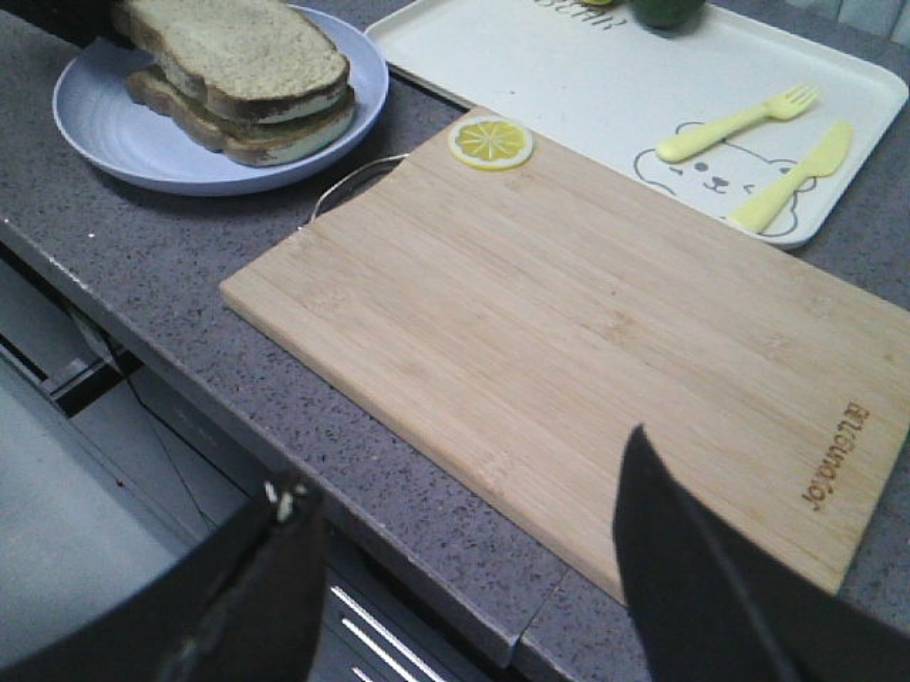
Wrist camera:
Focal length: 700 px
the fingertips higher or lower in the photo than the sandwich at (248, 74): lower
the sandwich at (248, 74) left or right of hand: left
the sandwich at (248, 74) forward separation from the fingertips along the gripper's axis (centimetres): 38
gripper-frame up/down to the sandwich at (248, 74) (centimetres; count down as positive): -6
